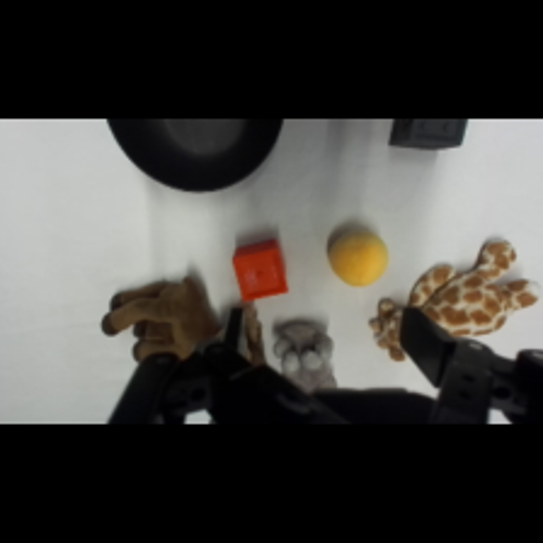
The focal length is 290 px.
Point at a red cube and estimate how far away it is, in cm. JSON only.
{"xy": [260, 267], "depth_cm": 34.5}
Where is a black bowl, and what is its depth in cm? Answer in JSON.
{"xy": [195, 151], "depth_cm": 35.2}
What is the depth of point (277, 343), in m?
0.388
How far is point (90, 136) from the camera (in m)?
0.347
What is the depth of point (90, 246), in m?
0.387
